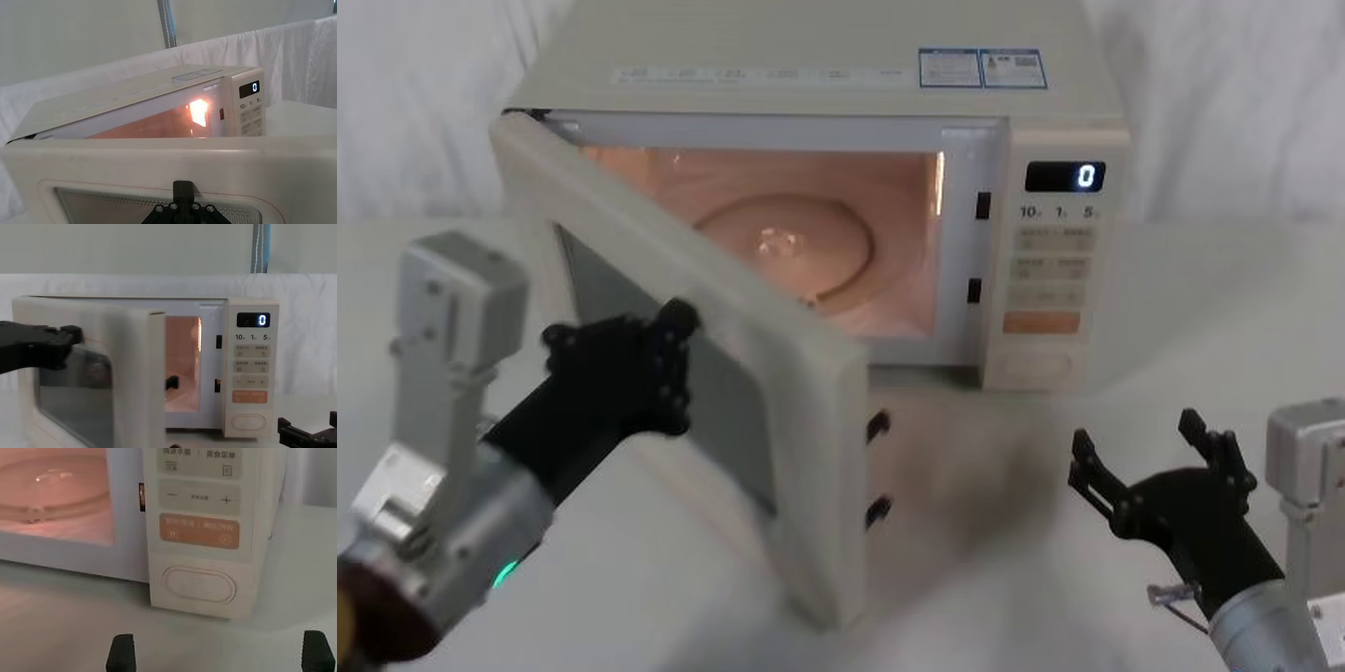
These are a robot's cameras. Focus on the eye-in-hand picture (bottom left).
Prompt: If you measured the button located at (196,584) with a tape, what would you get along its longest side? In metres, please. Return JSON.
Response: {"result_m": 0.056}

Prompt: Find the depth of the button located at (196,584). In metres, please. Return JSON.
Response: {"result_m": 0.324}

